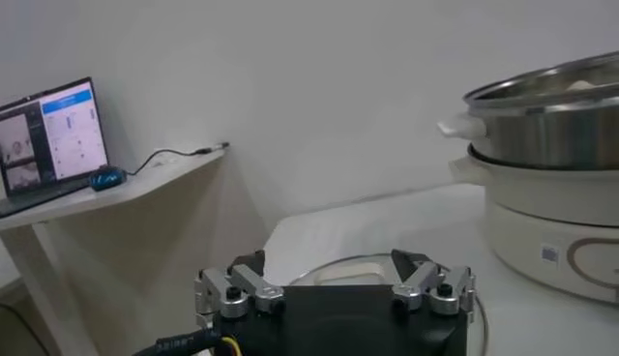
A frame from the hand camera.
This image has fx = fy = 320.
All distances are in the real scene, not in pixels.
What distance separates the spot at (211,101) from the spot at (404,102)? 18.1 in.
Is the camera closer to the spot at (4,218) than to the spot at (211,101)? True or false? True.
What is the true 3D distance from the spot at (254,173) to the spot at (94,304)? 29.1 in.
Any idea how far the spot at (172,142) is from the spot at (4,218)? 14.2 in.
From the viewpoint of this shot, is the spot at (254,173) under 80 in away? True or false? True.
